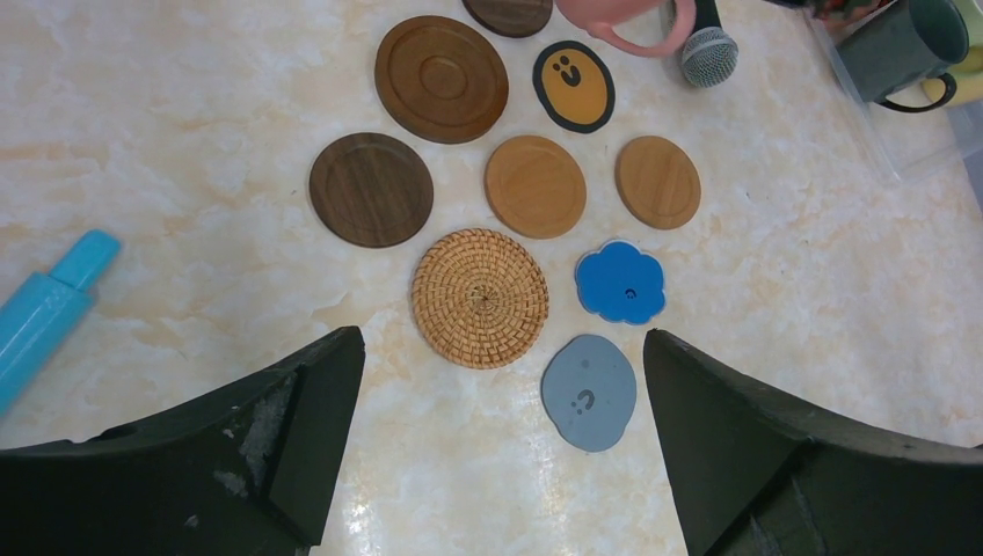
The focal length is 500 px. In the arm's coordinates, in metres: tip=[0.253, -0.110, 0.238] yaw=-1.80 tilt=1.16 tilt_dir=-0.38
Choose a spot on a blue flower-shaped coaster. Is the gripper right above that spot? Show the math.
Blue flower-shaped coaster: pixel (619, 275)
Where the gripper would land: (399, 384)
Gap right in the picture: about 0.181 m
Gap up in the picture: about 0.096 m
Picture right, in the arm's axes = (cos(yaw), sin(yaw)) = (cos(-1.80), sin(-1.80)) = (-0.227, -0.974)
Picture up, in the arm's axes = (-sin(yaw), cos(yaw)) = (0.974, -0.227)
Move = gap right * picture right + gap up * picture up = 0.181 * (-0.227, -0.974) + 0.096 * (0.974, -0.227) = (0.052, -0.198) m
Target = tip + move = (0.253, -0.110) + (0.052, -0.198) = (0.305, -0.308) m
Length of the move = sqrt(0.052^2 + (-0.198)^2) = 0.205 m
Lined up (within 0.02 m)? 0.205 >= 0.02, so no
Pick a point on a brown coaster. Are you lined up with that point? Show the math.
Brown coaster: pixel (479, 283)
Where the gripper would land: (399, 384)
Gap right in the picture: about 0.056 m
Gap up in the picture: about 0.077 m
Picture right, in the arm's axes = (cos(yaw), sin(yaw)) = (cos(-1.80), sin(-1.80)) = (-0.227, -0.974)
Picture up, in the arm's axes = (-sin(yaw), cos(yaw)) = (0.974, -0.227)
Move = gap right * picture right + gap up * picture up = 0.056 * (-0.227, -0.974) + 0.077 * (0.974, -0.227) = (0.062, -0.072) m
Target = tip + move = (0.253, -0.110) + (0.062, -0.072) = (0.315, -0.182) m
Length of the move = sqrt(0.062^2 + (-0.072)^2) = 0.095 m
Lined up (within 0.02 m)? 0.095 >= 0.02, so no
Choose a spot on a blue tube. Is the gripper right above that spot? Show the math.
Blue tube: pixel (49, 304)
Where the gripper would land: (399, 384)
Gap right in the picture: about -0.198 m
Gap up in the picture: about 0.037 m
Picture right, in the arm's axes = (cos(yaw), sin(yaw)) = (cos(-1.80), sin(-1.80)) = (-0.227, -0.974)
Picture up, in the arm's axes = (-sin(yaw), cos(yaw)) = (0.974, -0.227)
Move = gap right * picture right + gap up * picture up = -0.198 * (-0.227, -0.974) + 0.037 * (0.974, -0.227) = (0.081, 0.184) m
Target = tip + move = (0.253, -0.110) + (0.081, 0.184) = (0.334, 0.074) m
Length of the move = sqrt(0.081^2 + 0.184^2) = 0.201 m
Lined up (within 0.02 m)? 0.201 >= 0.02, so no
